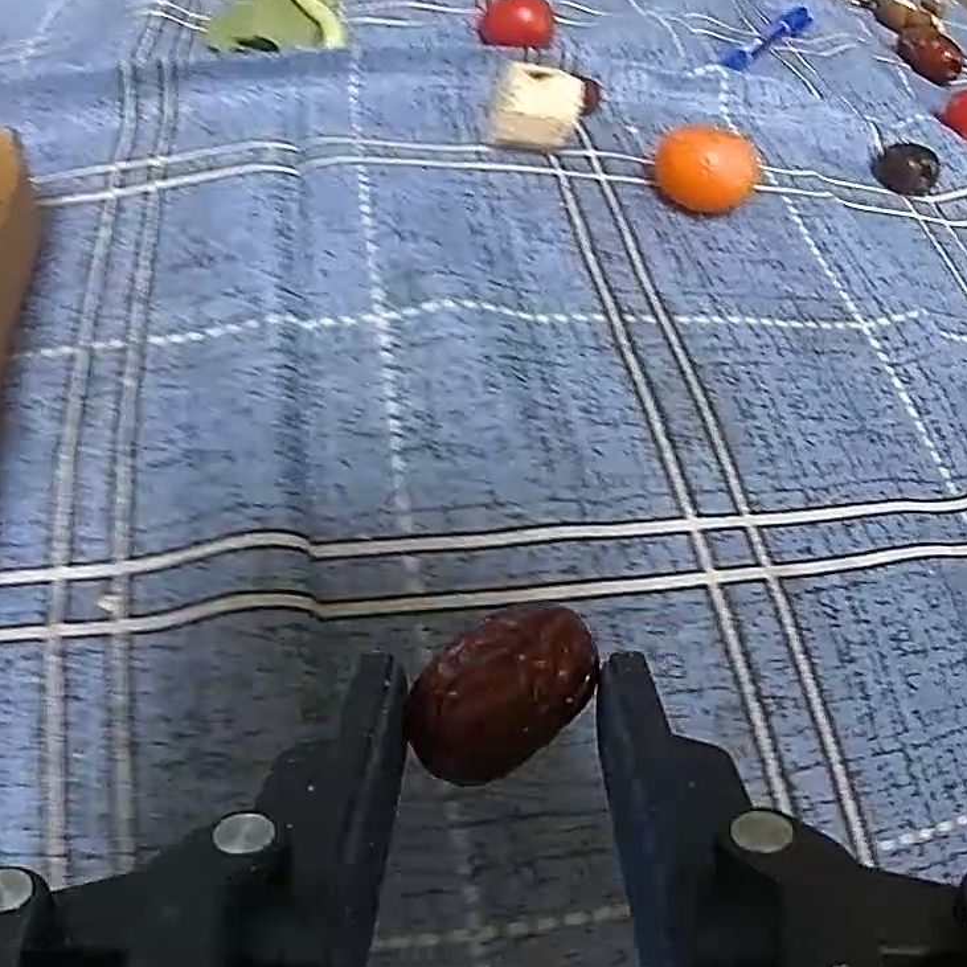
The small dark date at x=509, y=680 measures 2 centimeters across.
End to end, the small dark date at x=509, y=680 spans about 3 centimeters.
